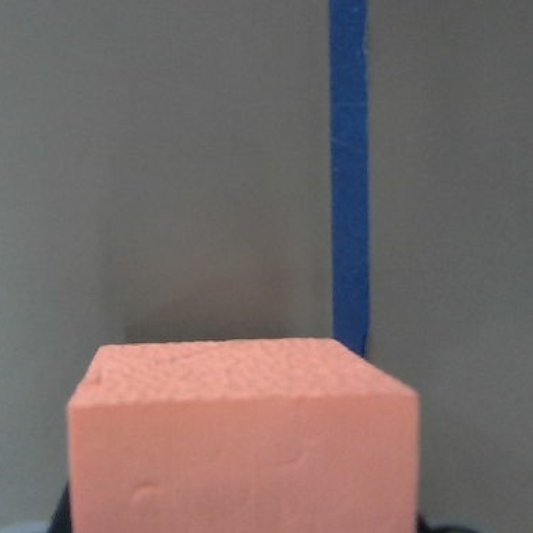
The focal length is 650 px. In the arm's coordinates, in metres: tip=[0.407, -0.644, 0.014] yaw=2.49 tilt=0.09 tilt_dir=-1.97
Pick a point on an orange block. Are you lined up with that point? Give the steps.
Orange block: pixel (232, 461)
Where the gripper would land: (222, 480)
Offset right in the image ≈ 0.001 m
Offset up in the image ≈ 0.018 m
Image right, in the arm's axes = (cos(yaw), sin(yaw)) = (cos(2.49), sin(2.49)) = (-0.795, 0.606)
Image up, in the arm's axes = (-sin(yaw), cos(yaw)) = (-0.606, -0.795)
Move = offset right × image right + offset up × image up = 0.001 × (-0.795, 0.606) + 0.018 × (-0.606, -0.795) = (-0.012, -0.014) m
Target = tip + move = (0.407, -0.644) + (-0.012, -0.014) = (0.395, -0.658) m
Length of the move = √((-0.012)² + (-0.014)²) = 0.018 m
Lined up (within 0.02 m)? 0.018 < 0.02, so yes
